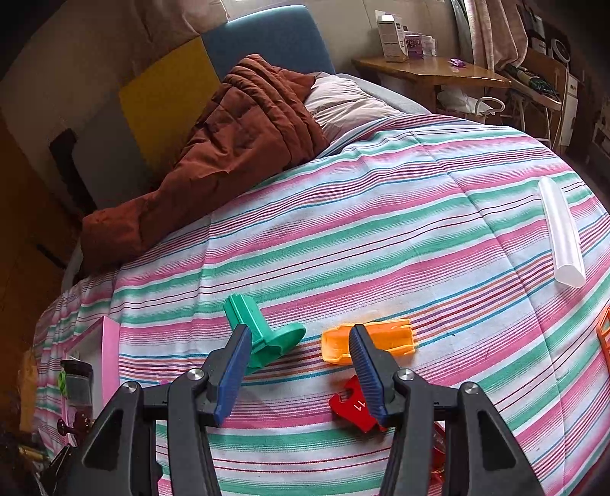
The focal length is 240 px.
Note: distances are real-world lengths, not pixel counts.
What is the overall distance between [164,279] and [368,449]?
29.5 cm

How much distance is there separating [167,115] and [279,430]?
87.6 cm

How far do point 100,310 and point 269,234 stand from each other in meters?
0.332

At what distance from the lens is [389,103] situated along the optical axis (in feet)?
1.321

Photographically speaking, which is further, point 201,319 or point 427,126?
point 427,126

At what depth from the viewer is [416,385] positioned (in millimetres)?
68

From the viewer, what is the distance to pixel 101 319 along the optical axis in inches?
8.93

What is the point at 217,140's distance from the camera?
12.40 inches

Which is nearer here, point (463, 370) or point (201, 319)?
point (463, 370)

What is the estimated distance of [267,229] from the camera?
0.854 ft

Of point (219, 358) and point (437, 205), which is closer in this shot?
point (219, 358)

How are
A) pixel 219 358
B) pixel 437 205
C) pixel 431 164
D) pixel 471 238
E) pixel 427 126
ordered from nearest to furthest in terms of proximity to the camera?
pixel 219 358 < pixel 471 238 < pixel 437 205 < pixel 431 164 < pixel 427 126

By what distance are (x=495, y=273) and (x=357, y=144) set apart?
26.3 centimetres

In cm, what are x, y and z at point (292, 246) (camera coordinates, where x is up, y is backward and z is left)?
(2.0, -24.1, 0.8)

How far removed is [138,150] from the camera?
0.628m

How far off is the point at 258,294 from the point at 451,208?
0.220m

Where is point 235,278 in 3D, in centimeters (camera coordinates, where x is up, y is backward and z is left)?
(-1.3, -24.0, 6.8)

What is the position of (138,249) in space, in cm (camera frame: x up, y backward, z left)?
(2.6, -30.1, 25.0)

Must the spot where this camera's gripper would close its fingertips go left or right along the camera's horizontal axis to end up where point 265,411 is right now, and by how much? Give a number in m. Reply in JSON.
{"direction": "left", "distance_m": 0.029}

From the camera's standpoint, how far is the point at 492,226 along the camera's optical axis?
18.1 cm

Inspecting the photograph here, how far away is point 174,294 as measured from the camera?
0.830ft

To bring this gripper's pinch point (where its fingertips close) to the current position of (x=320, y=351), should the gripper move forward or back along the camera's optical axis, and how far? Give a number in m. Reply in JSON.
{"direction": "forward", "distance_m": 0.047}

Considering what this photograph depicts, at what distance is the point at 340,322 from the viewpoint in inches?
7.23

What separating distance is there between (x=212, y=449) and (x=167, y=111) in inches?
34.53

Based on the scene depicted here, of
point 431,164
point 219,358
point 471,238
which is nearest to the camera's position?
point 219,358

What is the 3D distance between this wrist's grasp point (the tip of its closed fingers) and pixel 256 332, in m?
0.052

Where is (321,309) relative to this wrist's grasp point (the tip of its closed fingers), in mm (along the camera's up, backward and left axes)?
(0, -66, -17)
